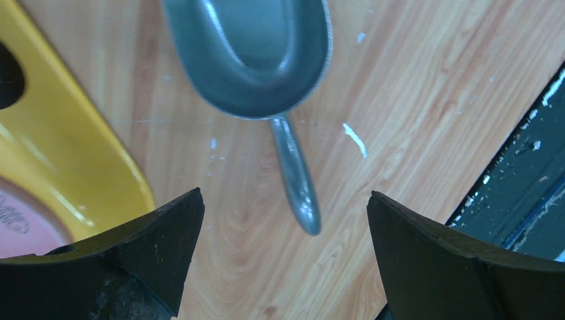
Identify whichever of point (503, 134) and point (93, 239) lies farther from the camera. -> Of the two, point (503, 134) and point (93, 239), the farther is point (503, 134).
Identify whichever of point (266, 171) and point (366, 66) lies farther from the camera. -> Of the two, point (266, 171) and point (366, 66), the farther is point (266, 171).
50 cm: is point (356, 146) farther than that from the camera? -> No
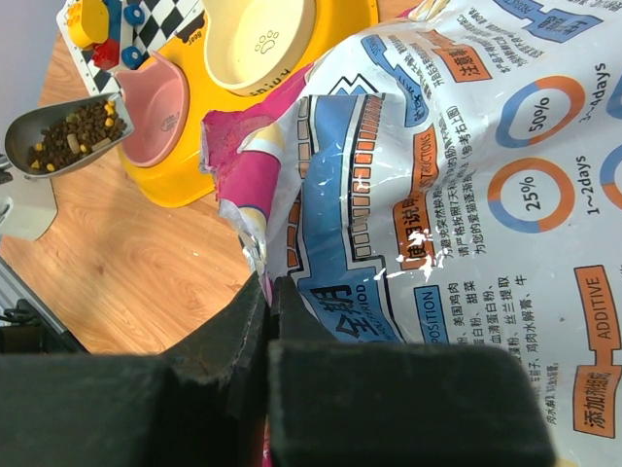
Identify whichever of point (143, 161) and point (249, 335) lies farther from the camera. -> Of the two, point (143, 161) and point (249, 335), the farther is point (143, 161).
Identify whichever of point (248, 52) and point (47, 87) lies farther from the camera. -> Of the two, point (248, 52) and point (47, 87), the farther is point (47, 87).
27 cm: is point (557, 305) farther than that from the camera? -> No
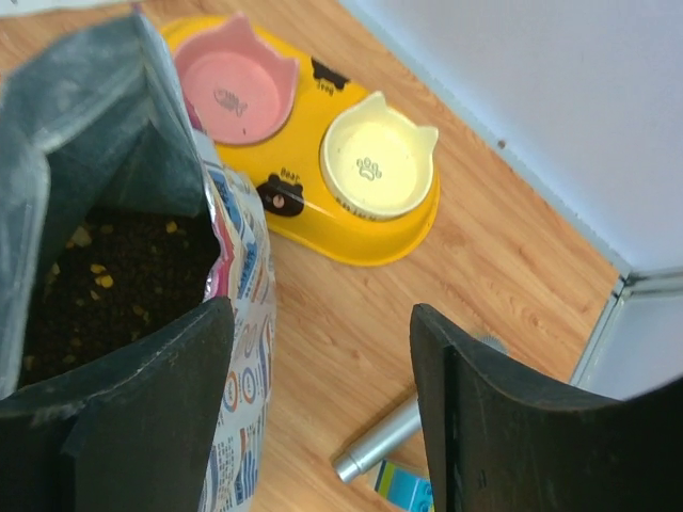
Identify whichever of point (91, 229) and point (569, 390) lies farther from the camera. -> Of the two, point (91, 229) and point (569, 390), the farther is point (91, 229).
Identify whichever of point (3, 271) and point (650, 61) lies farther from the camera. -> Of the two, point (3, 271) and point (650, 61), the farther is point (650, 61).
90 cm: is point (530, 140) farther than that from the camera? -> No
